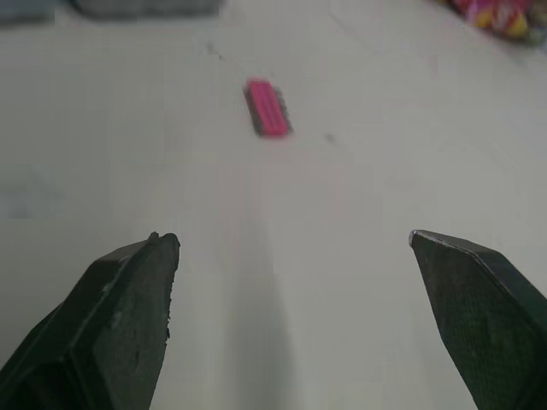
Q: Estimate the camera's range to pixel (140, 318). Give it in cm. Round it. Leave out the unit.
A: 7
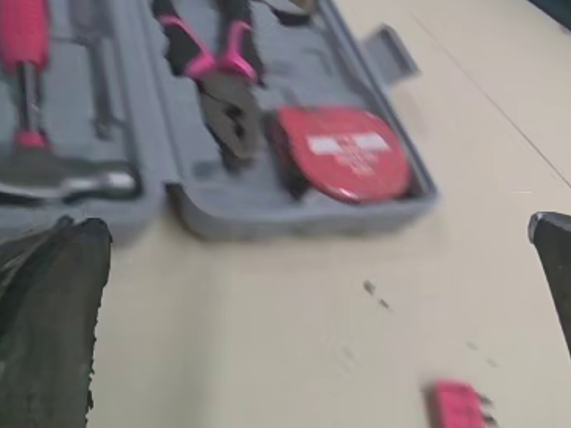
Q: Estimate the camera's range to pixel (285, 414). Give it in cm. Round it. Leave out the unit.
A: 21
